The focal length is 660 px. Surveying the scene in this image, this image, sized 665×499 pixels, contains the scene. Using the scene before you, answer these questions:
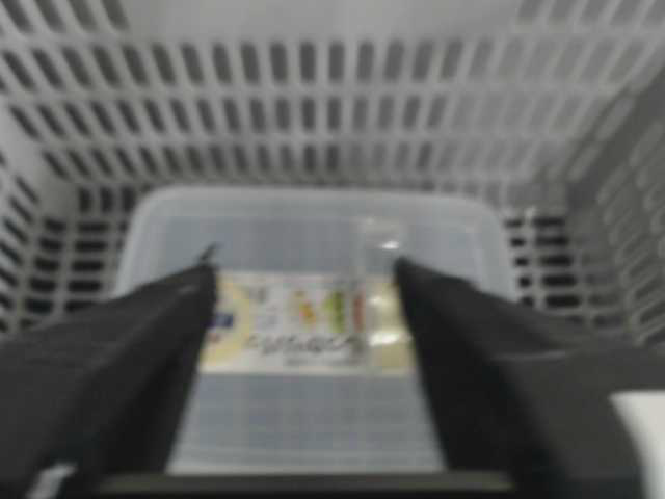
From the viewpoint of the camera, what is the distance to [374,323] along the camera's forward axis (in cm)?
34.5

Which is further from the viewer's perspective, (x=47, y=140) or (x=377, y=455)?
(x=47, y=140)

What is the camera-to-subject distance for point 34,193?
16.51 inches

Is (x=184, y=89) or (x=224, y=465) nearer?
(x=224, y=465)

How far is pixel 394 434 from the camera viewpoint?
1.062 ft

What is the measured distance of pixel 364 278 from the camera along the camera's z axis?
357 millimetres

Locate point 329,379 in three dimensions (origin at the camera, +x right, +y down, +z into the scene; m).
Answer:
(0.005, 0.068, 0.333)

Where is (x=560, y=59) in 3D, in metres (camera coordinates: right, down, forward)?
(0.138, -0.106, 0.378)

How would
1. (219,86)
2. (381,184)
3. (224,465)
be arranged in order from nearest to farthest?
(224,465) → (219,86) → (381,184)

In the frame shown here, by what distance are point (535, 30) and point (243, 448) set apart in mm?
268

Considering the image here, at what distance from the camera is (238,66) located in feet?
1.228

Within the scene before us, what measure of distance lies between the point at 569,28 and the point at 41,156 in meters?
0.327

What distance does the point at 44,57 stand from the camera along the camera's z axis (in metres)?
0.367

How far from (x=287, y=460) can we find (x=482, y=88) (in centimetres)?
24.1

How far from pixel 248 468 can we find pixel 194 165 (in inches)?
8.55

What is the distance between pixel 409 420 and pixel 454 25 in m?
0.209

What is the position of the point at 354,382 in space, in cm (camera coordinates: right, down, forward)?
(1.7, 6.9, 33.3)

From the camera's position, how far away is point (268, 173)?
0.459 meters

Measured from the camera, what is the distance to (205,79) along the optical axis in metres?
0.382

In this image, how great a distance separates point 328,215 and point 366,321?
7.0 cm

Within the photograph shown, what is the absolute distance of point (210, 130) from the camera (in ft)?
1.382

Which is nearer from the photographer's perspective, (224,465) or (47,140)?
(224,465)

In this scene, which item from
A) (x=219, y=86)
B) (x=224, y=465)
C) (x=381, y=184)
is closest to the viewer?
(x=224, y=465)
